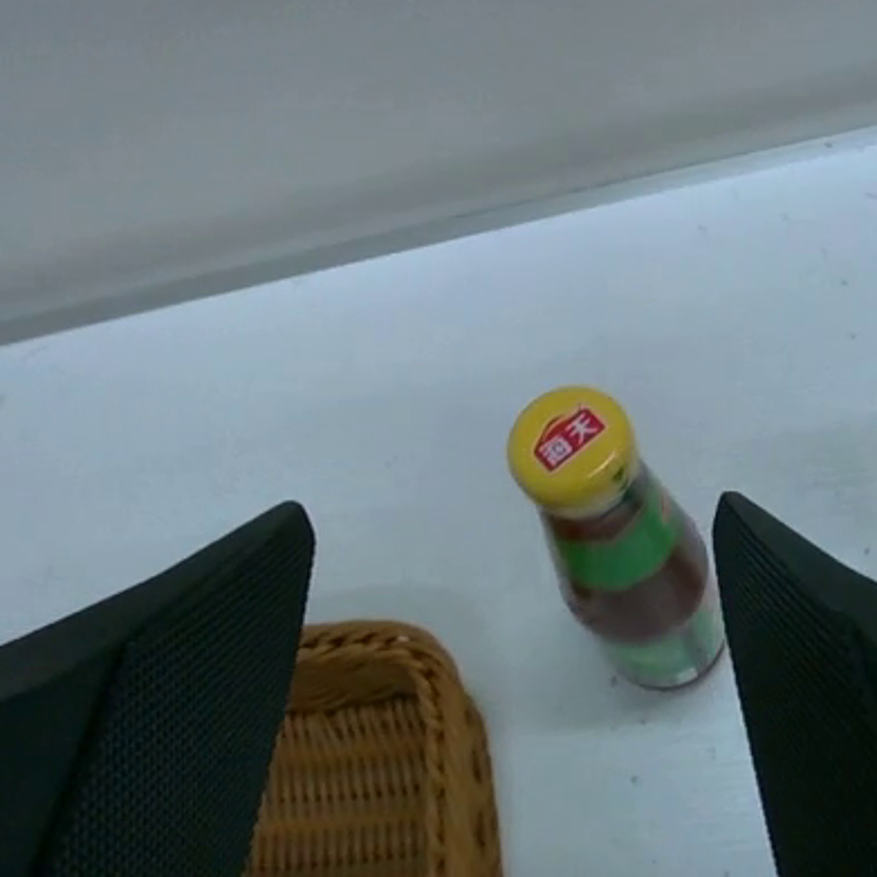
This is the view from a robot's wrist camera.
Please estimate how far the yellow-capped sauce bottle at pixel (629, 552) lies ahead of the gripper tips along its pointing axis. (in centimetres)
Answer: 4.9 centimetres in the pointing direction.
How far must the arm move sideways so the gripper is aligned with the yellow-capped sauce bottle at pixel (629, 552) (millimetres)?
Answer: For the yellow-capped sauce bottle at pixel (629, 552): 31 millimetres right.
